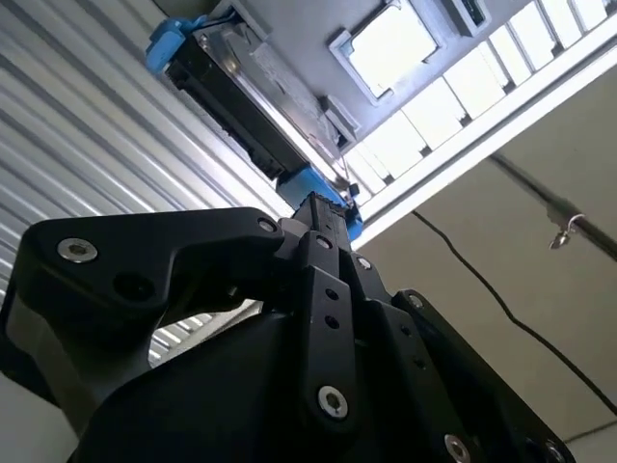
Operator: If I'm looking through this camera, how far away is point <121, 360>, in centimeters? Round it. Don't use digits.
Robot: Seven centimetres.
Operator: Measure how far point <594, 234> and point <368, 88> are from each other. Give it in centimeters. Round it. Don't use digits.
Robot: Thirty-two centimetres.
Operator: I want to know how far point <436, 437> is from the camera. Give it in centimeters. Round it. Don't use digits.
Robot: Seven centimetres.
Operator: Estimate the real-world distance between point <240, 392> and point <436, 437>. Give it in centimeters. Round it. Don't use digits.
Robot: Four centimetres.
